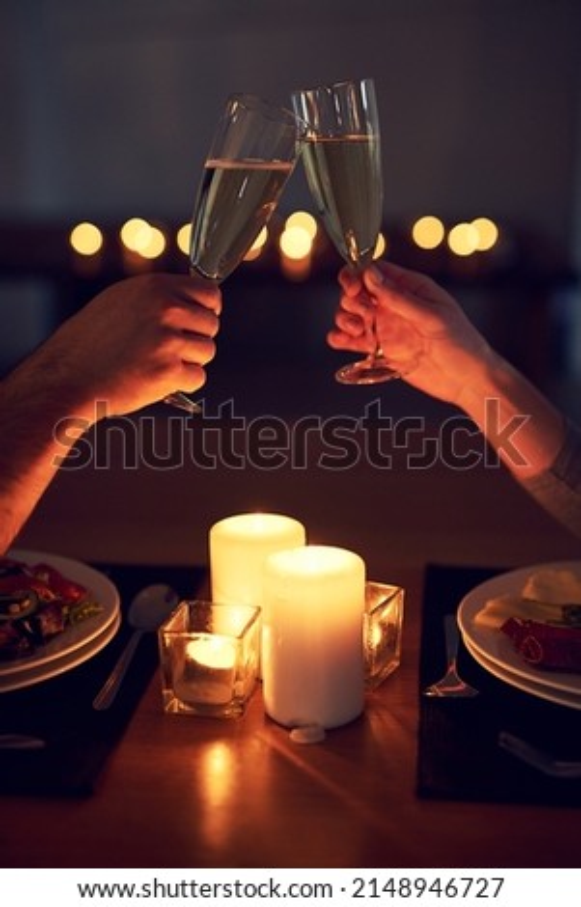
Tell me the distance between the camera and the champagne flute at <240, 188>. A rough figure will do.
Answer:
112 cm.
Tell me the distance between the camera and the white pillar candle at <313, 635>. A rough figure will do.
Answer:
103 cm.
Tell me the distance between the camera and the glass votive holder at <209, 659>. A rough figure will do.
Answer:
105 cm.
